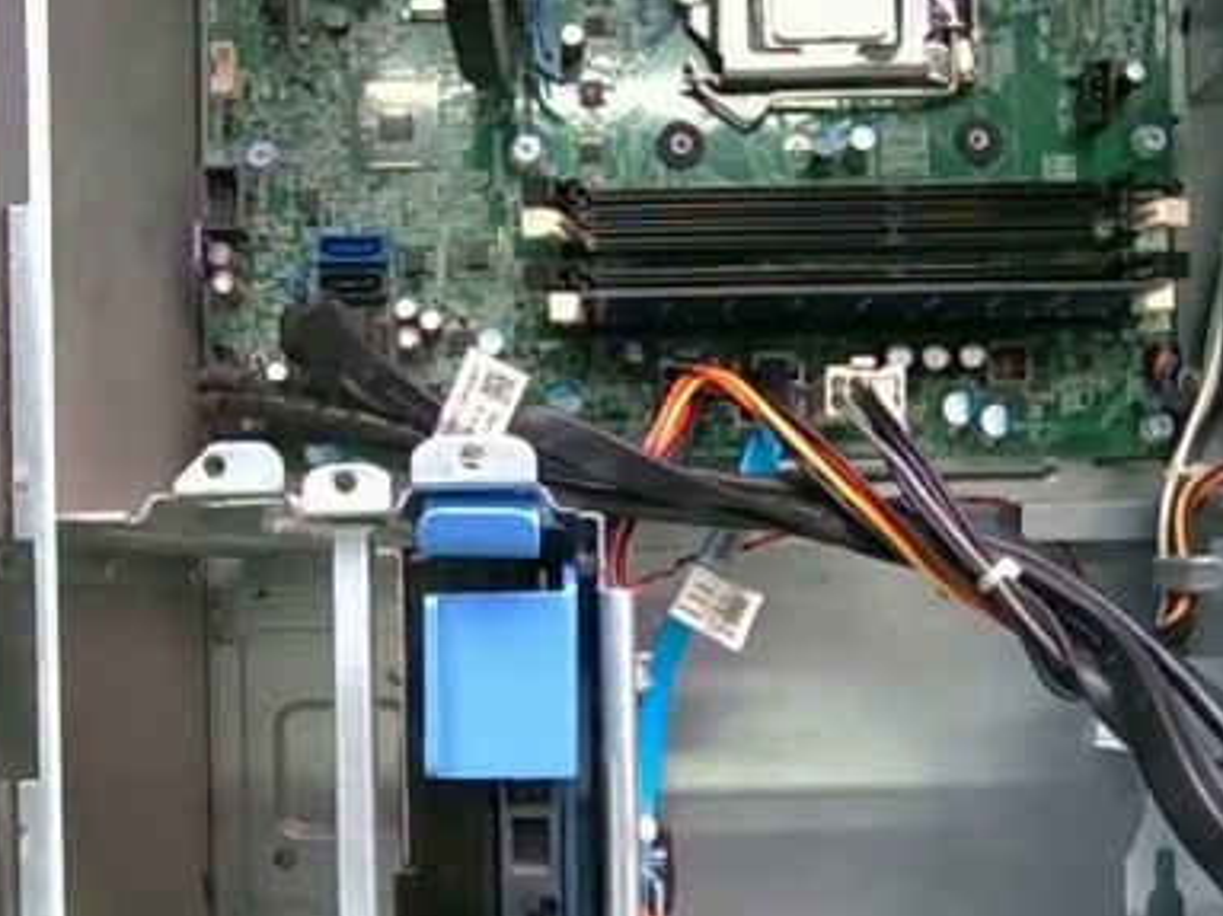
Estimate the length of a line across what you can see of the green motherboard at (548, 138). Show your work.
Real span ≈ 24.2 cm
Endpoints: (209, 138), (1173, 138)
Apparent span = 1173 − 209 = 964 px
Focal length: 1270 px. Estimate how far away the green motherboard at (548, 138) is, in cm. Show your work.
Depth = focal length × real span / apparent span = 1270 × 24.2 / 964 = 31.9 cm
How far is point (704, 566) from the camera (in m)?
0.277
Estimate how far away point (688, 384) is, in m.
0.282
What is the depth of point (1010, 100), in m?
0.316
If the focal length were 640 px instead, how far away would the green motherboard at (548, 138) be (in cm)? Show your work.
Depth = focal length × real span / apparent span = 640 × 24.2 / 964 = 16.1 cm
